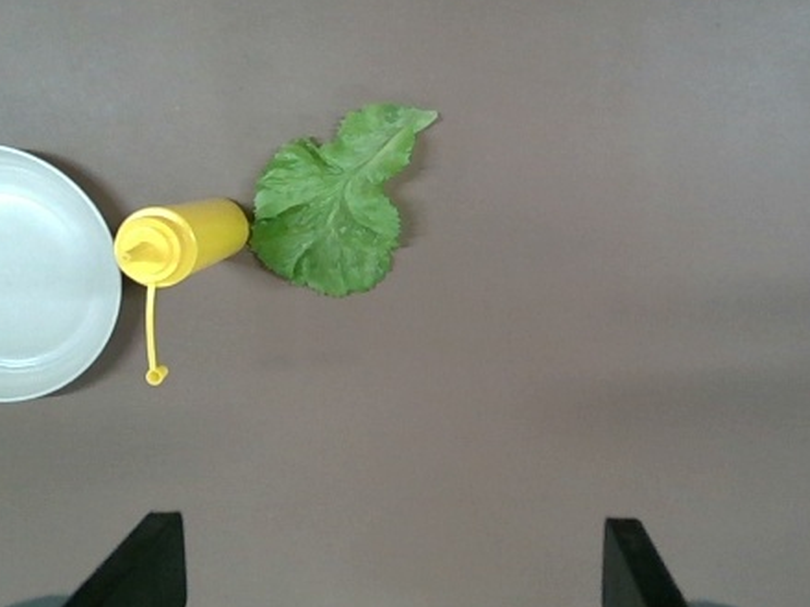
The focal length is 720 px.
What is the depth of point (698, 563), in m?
0.605
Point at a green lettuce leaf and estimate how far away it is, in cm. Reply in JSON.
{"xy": [325, 220], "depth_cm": 53.9}
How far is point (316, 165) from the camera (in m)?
0.530
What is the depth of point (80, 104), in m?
0.538
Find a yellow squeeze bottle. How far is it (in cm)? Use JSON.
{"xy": [174, 242], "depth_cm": 40.9}
